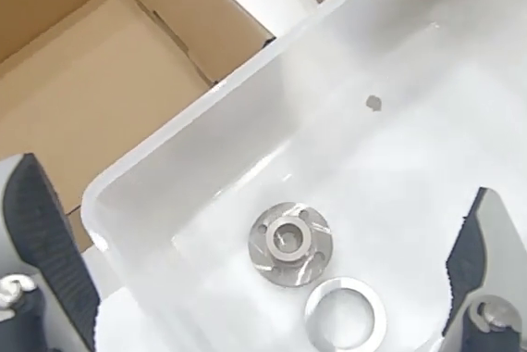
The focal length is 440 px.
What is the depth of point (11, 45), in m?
0.401
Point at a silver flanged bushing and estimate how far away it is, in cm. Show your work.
Location: (288, 238)
Edges: (290, 202), (290, 286)
Size in pixels = 286 − 202 = 84 px
True size ≈ 5.6 cm
Distance from the camera = focal length × true size / size in pixels = 440 × 5.6 / 84 = 29.3 cm
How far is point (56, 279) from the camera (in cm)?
9.7
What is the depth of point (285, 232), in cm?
30.0
